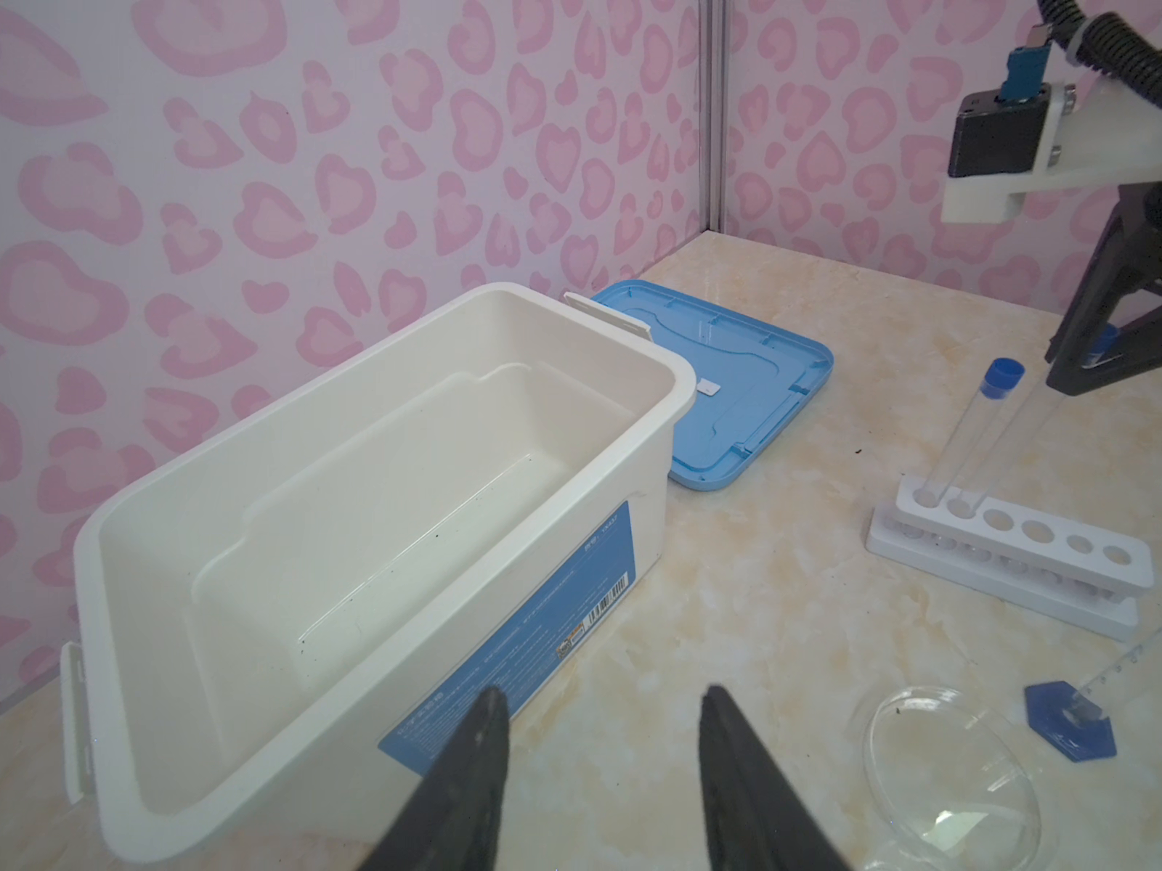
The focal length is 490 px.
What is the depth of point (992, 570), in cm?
34.5
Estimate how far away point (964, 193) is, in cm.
22.5
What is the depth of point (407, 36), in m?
0.464
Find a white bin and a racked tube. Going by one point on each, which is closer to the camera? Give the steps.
White bin: at (300, 573), depth ≈ 39.2 cm
Racked tube: at (1002, 376), depth ≈ 27.5 cm
Compare the depths: 27.5 < 39.2
Answer: racked tube
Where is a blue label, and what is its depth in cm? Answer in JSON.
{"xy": [518, 657], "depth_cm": 29.6}
